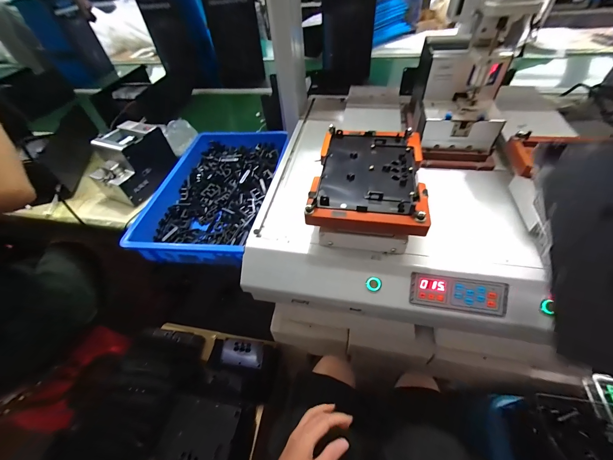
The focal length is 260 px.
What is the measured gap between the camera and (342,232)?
36.1cm

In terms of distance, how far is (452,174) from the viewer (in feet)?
1.55

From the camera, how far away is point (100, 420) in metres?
0.62

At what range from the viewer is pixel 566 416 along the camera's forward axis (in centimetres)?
49.6

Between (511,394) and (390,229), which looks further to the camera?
(511,394)

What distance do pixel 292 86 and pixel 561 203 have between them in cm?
54.3

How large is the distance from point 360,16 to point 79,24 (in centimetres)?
137.4

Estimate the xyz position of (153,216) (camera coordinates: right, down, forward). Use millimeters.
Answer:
(-358, -31, 610)

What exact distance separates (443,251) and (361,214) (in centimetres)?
13.6

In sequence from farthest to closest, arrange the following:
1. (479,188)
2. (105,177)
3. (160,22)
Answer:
1. (160,22)
2. (105,177)
3. (479,188)

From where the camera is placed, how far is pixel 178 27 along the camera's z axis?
115.7cm

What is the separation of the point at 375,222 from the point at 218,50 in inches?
51.98

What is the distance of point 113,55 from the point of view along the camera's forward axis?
1.80m

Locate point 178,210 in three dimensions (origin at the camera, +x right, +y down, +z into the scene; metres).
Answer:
(-0.312, -0.048, 0.635)

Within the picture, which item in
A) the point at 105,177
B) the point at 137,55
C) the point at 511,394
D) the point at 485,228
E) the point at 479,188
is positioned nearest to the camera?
the point at 485,228

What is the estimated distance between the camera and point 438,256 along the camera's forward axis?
14.22 inches

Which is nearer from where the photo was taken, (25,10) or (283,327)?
(283,327)

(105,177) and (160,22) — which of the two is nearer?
(105,177)

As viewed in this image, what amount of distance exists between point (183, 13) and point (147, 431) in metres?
1.51

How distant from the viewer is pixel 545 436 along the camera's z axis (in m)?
0.50

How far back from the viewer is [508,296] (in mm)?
331

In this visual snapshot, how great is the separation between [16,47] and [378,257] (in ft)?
7.49

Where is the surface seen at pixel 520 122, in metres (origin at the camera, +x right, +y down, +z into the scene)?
(0.420, -0.210, 0.510)
